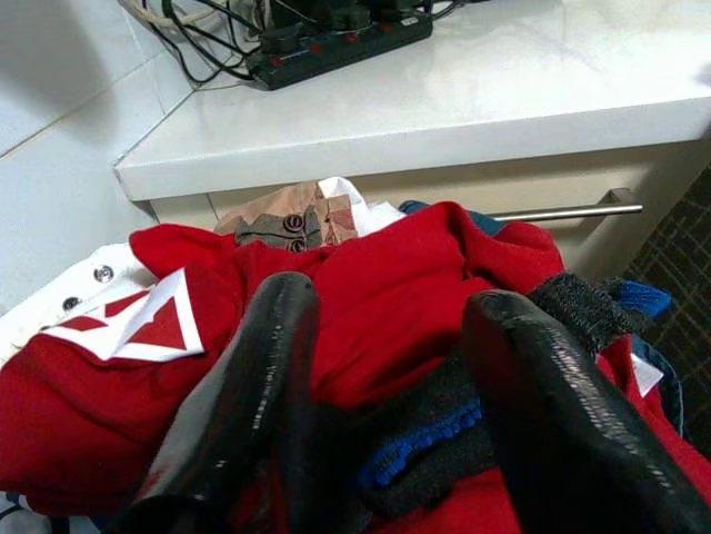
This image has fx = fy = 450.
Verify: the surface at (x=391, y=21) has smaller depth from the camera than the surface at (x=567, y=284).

no

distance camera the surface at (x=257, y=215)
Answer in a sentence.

As far as I can tell, the surface at (x=257, y=215) is 25.3 centimetres from the camera.

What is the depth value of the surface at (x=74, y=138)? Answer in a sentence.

Relative to the camera, the surface at (x=74, y=138) sits at a depth of 34.1 centimetres.

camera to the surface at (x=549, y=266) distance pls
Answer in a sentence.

The surface at (x=549, y=266) lies at roughly 22.0 centimetres from the camera.

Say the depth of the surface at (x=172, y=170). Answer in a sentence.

From where the picture was taken, the surface at (x=172, y=170) is about 39.4 centimetres away.

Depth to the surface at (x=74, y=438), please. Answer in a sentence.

Along the camera's viewing axis, the surface at (x=74, y=438) is 16.7 centimetres out.

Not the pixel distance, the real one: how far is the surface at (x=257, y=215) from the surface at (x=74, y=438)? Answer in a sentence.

The real-world distance between the surface at (x=257, y=215) and the surface at (x=74, y=438) is approximately 13.5 centimetres.

